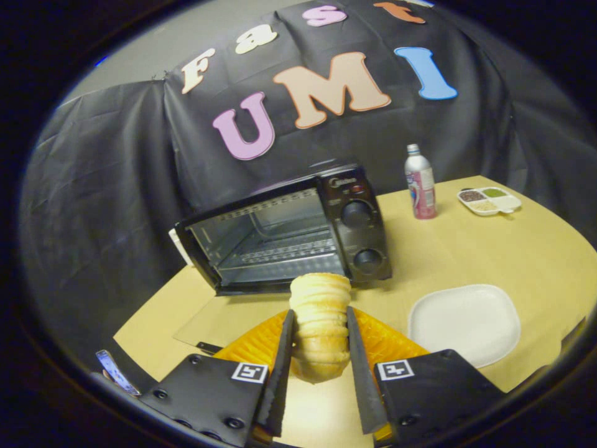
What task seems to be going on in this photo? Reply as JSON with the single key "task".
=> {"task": "preparing food"}
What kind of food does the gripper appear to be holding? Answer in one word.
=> Bread
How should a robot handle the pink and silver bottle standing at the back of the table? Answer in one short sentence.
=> Grip it around the middle and keep it upright so it doesn't tip over.
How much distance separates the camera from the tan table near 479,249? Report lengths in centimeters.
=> 25.1
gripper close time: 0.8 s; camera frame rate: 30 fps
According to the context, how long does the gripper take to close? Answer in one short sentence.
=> The gripper takes 0.8 s to close.
